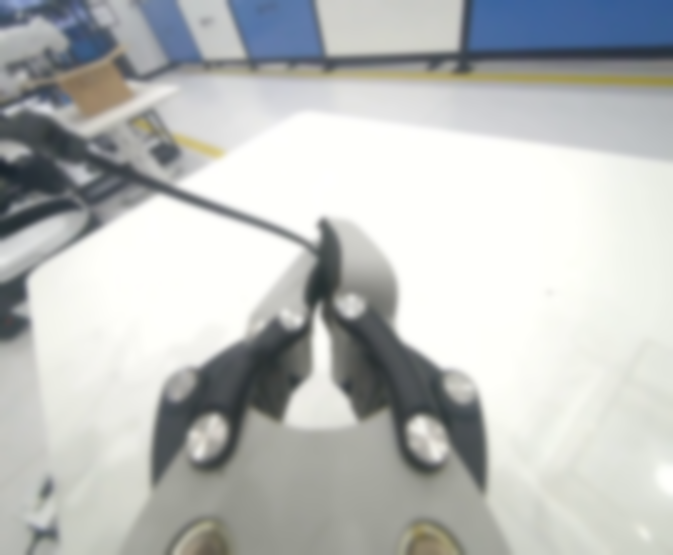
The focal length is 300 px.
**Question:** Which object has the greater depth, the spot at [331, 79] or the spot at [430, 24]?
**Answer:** spot at [331, 79]

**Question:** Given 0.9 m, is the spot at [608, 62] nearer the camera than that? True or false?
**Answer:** false

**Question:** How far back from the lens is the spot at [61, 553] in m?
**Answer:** 0.20

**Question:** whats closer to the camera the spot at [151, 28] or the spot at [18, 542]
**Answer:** spot at [18, 542]

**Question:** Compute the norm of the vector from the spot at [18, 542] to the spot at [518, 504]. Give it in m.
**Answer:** 1.50

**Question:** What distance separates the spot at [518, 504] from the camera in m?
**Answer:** 0.18

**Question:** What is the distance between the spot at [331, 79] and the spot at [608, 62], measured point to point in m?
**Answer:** 1.87

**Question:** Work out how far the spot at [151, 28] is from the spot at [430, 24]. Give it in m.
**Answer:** 4.29

